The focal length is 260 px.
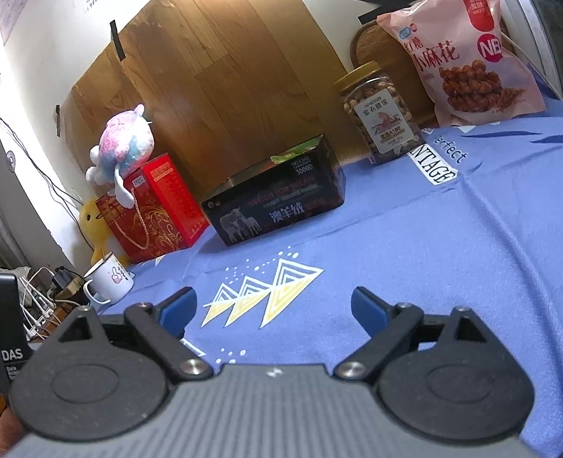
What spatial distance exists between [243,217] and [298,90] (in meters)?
0.267

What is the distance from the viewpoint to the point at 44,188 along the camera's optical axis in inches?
23.58

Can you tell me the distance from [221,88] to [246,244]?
31.8 centimetres

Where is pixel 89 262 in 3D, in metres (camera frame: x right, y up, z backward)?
(-0.622, -0.112, -0.694)

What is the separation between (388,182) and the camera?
32.3 centimetres

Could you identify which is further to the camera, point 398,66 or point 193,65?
point 193,65

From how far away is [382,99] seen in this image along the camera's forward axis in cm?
34.3

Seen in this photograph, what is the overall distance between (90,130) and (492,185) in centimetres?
82.9

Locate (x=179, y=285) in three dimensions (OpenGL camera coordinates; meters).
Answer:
(-0.150, -0.084, -0.368)

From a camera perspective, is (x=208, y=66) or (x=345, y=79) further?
(x=208, y=66)

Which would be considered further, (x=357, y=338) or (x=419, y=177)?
(x=419, y=177)

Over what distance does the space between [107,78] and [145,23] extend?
170mm

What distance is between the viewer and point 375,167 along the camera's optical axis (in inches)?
15.45

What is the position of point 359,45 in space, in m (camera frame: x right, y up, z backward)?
(0.144, 0.328, -0.379)

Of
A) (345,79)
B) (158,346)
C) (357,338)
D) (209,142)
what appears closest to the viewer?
(158,346)

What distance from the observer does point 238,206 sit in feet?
1.230

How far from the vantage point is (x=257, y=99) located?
0.470 metres

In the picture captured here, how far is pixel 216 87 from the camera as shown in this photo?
46.2cm

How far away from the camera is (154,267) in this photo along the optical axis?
0.506 m

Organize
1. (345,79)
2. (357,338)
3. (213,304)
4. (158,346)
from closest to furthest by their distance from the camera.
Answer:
(158,346) → (357,338) → (213,304) → (345,79)

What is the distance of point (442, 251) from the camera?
0.177 m

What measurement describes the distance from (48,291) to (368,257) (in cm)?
93.8

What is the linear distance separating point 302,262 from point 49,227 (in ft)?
2.641
